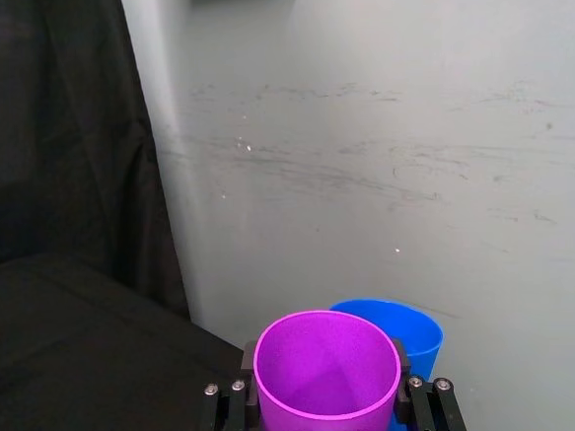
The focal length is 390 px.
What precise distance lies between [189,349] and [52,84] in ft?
1.802

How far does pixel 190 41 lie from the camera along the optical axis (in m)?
0.794

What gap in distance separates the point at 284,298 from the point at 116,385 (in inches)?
18.06

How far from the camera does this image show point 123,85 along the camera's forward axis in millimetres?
800

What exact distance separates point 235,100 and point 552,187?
0.555 metres

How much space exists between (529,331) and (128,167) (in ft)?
2.595

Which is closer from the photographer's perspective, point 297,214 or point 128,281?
point 297,214

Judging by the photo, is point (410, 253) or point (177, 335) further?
point (410, 253)

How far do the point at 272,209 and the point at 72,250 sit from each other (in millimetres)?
408

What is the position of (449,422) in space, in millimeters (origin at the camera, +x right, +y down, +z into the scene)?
(53, 68, 123)

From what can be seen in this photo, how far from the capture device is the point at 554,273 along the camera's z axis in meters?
0.497

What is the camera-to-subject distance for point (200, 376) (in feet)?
1.401

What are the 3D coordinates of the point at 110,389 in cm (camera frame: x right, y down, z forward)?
(-18.9, 18.6, 41.2)

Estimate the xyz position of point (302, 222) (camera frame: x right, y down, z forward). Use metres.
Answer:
(0.029, 0.013, 0.745)

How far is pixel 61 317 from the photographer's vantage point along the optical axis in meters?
0.549

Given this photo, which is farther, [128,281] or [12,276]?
[128,281]

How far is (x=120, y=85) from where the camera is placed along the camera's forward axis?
2.607 ft

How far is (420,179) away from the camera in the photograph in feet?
1.893

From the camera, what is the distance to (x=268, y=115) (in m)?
0.724

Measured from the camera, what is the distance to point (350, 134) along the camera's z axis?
629 mm

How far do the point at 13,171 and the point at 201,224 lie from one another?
0.389 m

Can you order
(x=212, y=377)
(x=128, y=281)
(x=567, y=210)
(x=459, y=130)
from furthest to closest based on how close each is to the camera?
(x=128, y=281) → (x=459, y=130) → (x=567, y=210) → (x=212, y=377)

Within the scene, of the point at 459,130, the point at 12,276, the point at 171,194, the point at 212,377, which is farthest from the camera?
the point at 171,194
